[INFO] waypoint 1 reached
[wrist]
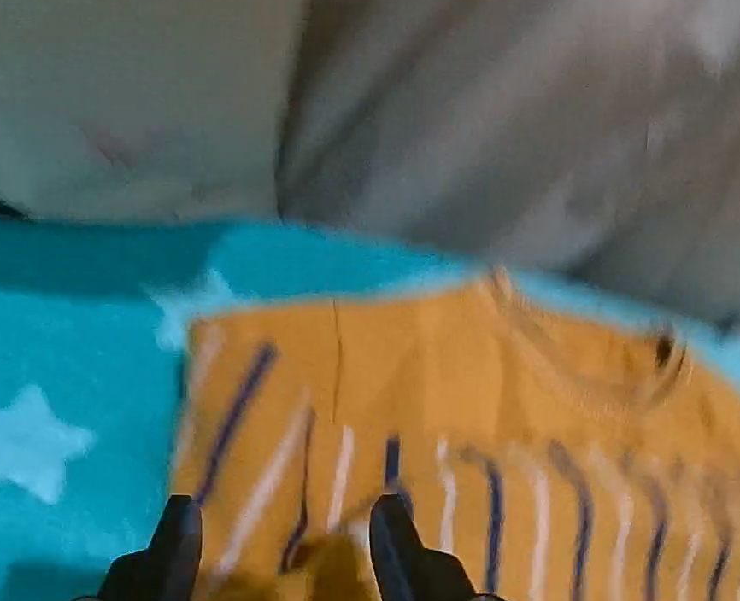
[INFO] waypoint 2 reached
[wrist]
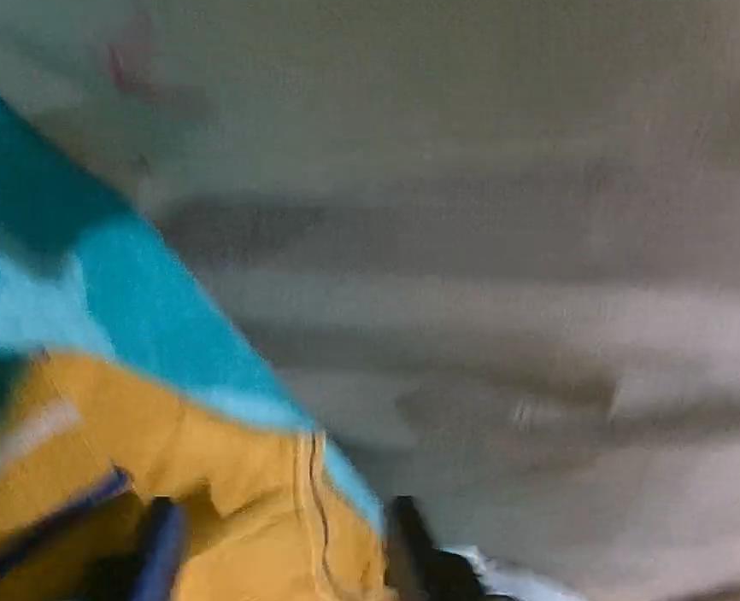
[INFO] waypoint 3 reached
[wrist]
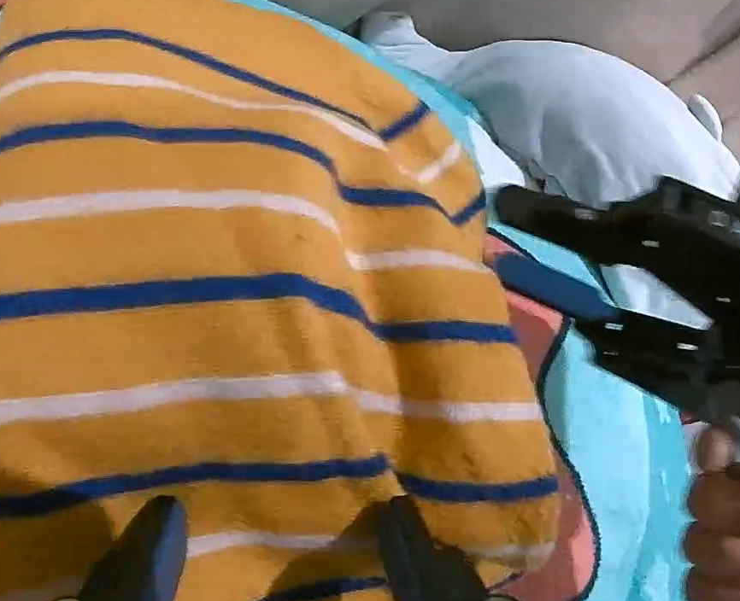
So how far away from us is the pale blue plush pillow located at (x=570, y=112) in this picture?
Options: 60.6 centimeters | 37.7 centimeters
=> 37.7 centimeters
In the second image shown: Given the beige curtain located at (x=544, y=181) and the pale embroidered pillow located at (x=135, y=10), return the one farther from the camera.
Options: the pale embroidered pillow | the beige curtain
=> the beige curtain
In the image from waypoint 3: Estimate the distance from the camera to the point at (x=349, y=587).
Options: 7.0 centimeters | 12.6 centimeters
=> 12.6 centimeters
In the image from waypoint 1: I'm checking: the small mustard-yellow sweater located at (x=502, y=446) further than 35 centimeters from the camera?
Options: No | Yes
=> No
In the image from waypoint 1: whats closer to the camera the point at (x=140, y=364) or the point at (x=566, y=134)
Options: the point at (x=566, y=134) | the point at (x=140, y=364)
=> the point at (x=140, y=364)
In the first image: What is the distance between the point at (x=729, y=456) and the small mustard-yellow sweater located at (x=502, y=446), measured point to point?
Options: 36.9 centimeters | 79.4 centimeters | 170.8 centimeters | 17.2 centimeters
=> 17.2 centimeters
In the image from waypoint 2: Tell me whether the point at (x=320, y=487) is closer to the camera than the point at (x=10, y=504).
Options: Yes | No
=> No
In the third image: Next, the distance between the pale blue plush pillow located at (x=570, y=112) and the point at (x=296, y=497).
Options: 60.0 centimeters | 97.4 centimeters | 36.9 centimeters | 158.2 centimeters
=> 36.9 centimeters
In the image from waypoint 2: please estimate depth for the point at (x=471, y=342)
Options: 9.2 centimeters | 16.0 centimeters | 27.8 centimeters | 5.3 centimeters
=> 27.8 centimeters
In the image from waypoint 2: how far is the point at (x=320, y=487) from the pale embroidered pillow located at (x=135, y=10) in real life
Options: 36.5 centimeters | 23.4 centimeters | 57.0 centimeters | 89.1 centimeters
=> 23.4 centimeters
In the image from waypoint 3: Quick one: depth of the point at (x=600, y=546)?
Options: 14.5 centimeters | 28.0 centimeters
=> 28.0 centimeters
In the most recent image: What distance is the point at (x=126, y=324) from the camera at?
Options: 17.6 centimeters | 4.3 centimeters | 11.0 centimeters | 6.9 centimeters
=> 11.0 centimeters
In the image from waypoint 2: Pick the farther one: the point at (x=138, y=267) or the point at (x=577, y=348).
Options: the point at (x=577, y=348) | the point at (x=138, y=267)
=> the point at (x=577, y=348)
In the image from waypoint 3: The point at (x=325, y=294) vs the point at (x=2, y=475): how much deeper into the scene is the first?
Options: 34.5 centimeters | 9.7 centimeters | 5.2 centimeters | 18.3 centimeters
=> 5.2 centimeters
